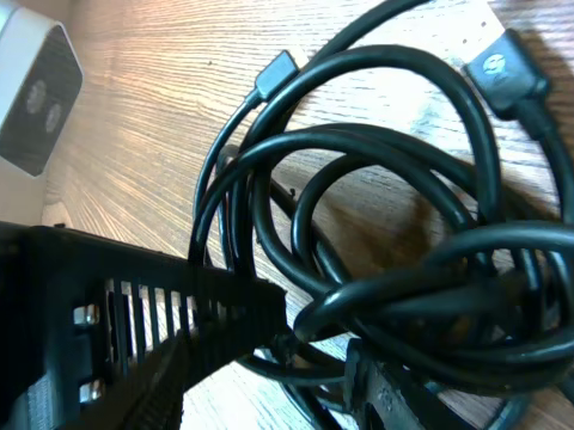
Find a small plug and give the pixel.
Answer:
(276, 69)

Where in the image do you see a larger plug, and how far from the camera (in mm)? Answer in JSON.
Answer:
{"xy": [506, 72], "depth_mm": 105}

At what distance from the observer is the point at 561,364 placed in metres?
0.086

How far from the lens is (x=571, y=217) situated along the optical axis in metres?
0.098

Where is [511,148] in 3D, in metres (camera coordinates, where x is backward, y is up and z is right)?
(-0.114, 0.019, 0.065)

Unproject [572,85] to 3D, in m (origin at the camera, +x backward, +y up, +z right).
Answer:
(-0.104, 0.034, 0.075)

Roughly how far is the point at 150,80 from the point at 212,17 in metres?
0.097

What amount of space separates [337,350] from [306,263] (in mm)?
53

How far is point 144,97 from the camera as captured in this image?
323 mm

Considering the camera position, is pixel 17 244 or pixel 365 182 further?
pixel 365 182

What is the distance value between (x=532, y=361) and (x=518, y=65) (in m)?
0.073

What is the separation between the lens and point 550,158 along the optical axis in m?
0.103

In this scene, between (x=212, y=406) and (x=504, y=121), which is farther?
(x=212, y=406)

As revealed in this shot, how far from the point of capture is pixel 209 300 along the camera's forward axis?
0.122m

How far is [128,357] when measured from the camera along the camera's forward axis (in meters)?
0.108

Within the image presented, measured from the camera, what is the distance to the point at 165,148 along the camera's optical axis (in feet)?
0.933

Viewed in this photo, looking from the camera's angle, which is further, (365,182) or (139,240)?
(139,240)

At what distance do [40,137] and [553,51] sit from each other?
0.502ft

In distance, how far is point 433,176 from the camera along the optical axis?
101 millimetres
